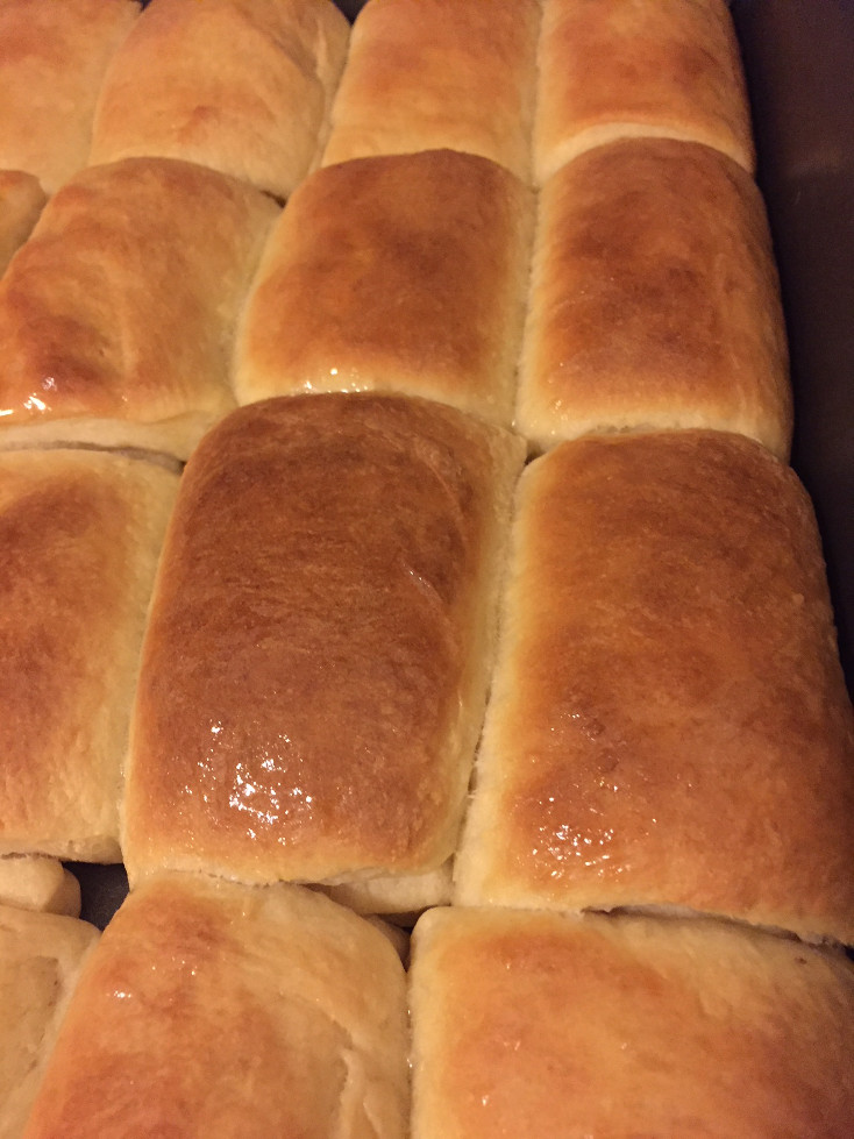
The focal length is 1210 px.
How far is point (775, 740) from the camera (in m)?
0.17
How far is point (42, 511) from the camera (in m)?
0.20
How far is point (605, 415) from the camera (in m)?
0.20
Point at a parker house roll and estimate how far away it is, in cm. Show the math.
Pixel: (321, 642)
Opposite edges: (248, 880), (395, 398)
Apparent size = sqrt((395 - 248)^2 + (880 - 398)^2) = 504 px
Real size ≈ 7.5 cm
Depth = focal length * real size / apparent size = 1210 * 7.5 / 504 = 18.0 cm
